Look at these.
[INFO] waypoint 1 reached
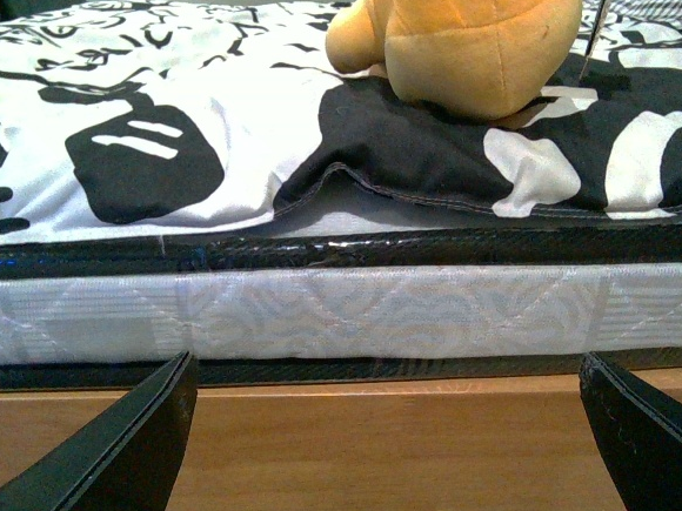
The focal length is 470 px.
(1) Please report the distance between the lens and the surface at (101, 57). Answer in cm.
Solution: around 45.3 cm
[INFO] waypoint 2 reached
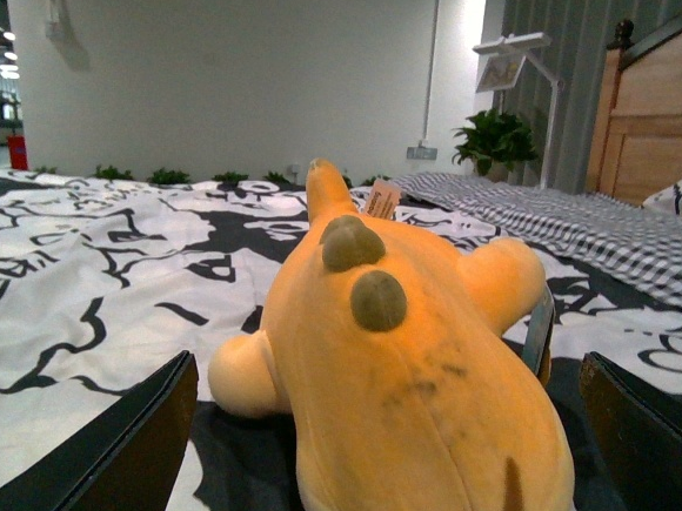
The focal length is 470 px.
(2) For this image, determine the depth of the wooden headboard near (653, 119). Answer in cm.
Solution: around 153.9 cm
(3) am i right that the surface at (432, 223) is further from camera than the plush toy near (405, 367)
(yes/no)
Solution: yes
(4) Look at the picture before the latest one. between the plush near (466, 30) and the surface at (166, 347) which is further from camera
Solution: the surface at (166, 347)
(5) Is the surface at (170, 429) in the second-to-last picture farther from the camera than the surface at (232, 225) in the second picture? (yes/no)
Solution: no
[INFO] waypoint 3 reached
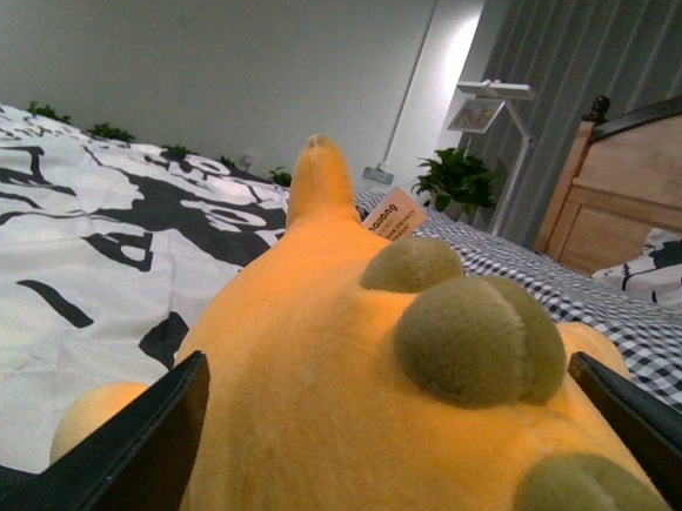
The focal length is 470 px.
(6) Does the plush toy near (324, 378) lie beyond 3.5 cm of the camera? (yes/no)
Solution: yes
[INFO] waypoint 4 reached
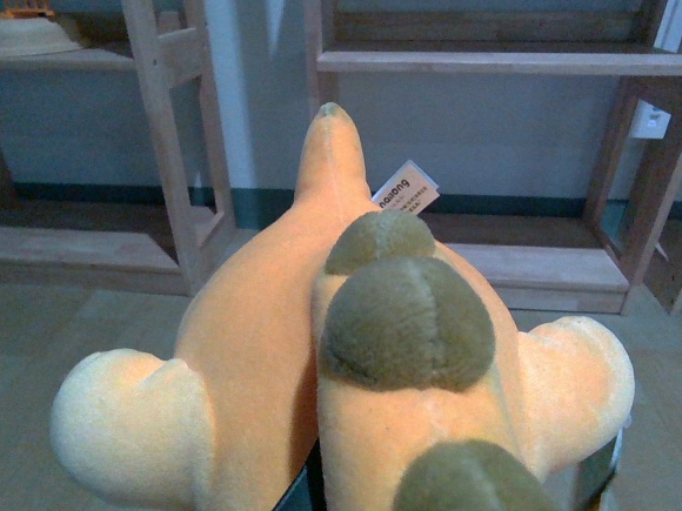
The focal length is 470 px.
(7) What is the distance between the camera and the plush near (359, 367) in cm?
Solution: around 6.6 cm
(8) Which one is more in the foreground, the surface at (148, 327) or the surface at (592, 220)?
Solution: the surface at (148, 327)
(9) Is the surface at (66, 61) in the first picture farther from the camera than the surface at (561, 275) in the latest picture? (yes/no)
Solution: no
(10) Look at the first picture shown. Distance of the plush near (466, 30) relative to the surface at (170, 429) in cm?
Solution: around 20.5 cm
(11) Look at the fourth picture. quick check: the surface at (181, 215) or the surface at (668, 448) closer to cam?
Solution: the surface at (668, 448)
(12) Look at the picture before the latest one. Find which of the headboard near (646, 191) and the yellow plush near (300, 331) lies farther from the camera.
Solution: the headboard
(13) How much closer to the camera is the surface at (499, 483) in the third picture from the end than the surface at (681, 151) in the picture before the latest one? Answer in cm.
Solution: 124.0 cm
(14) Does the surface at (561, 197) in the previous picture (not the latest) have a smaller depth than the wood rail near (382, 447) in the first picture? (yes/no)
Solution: no
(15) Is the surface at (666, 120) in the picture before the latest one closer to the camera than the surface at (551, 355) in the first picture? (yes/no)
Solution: no
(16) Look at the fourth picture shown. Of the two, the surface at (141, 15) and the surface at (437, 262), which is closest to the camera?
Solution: the surface at (437, 262)
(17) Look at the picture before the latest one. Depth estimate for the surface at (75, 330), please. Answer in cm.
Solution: around 25.1 cm
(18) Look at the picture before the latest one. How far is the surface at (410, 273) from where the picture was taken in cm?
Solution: around 8.9 cm
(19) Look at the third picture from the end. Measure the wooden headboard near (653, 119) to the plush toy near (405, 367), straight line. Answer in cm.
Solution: around 180.5 cm
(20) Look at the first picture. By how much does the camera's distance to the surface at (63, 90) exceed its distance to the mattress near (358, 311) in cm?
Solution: around 10.4 cm
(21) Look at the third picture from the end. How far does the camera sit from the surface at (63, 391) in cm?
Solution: around 27.8 cm
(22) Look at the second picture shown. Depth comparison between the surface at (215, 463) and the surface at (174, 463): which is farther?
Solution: the surface at (215, 463)
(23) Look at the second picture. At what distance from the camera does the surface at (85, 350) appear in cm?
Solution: around 33.3 cm
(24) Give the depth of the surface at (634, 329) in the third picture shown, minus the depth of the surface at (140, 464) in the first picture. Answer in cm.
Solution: 45.9 cm
